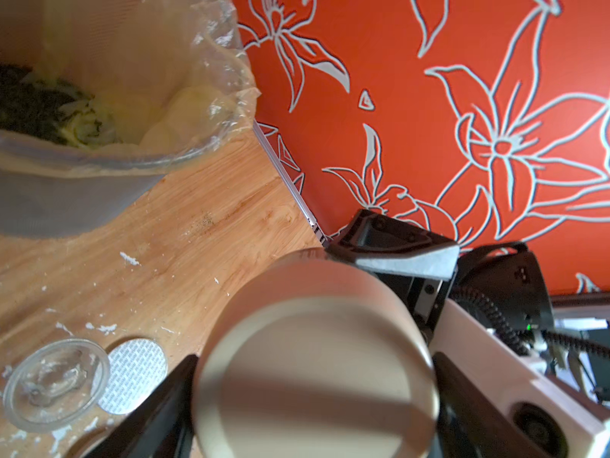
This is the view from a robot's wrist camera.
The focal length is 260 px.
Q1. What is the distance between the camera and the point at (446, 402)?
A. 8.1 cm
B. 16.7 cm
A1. A

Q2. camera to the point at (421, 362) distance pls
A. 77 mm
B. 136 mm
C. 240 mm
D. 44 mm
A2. A

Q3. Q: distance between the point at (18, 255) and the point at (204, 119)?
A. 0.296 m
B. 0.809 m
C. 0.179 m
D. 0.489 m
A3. A

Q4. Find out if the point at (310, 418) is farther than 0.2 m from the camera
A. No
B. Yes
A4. A

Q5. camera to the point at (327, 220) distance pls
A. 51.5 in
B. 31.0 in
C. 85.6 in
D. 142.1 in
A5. B

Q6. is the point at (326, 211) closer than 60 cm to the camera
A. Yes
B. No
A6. B

